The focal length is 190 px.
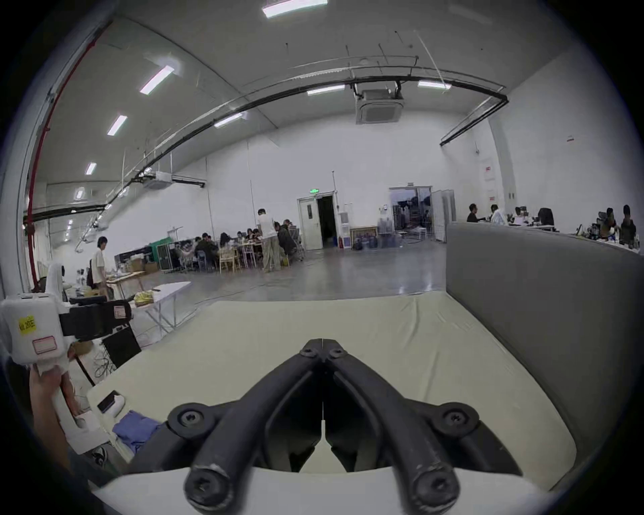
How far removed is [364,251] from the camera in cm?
601.3

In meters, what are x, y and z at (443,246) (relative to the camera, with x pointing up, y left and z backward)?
(0.336, -3.824, -5.199)

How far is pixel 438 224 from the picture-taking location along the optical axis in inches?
230.51

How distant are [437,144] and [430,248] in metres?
4.251

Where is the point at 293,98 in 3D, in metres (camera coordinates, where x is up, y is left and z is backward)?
(5.156, 0.917, -4.701)

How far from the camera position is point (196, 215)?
26.083ft

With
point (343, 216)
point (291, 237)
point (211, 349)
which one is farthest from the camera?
point (343, 216)

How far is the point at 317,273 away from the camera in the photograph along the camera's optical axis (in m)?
4.177

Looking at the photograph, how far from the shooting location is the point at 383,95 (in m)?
2.650

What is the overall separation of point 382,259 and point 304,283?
2322 millimetres

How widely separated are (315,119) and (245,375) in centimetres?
811.8

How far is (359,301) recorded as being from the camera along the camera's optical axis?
132.6 cm

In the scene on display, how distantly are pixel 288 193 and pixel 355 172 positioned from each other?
2687 mm

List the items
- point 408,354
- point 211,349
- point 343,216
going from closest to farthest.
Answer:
point 408,354, point 211,349, point 343,216

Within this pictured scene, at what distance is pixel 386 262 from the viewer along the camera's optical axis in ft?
14.550

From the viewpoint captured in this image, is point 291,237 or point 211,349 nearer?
point 211,349

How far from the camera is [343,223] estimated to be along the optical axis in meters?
6.699

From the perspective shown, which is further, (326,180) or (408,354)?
(326,180)

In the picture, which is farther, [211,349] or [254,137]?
[254,137]

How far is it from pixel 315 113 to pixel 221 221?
6043 millimetres

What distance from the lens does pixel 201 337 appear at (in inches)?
38.84

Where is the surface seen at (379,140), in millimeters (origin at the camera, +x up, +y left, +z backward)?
(4355, -2157, -6053)

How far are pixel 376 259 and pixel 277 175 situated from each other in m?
5.041
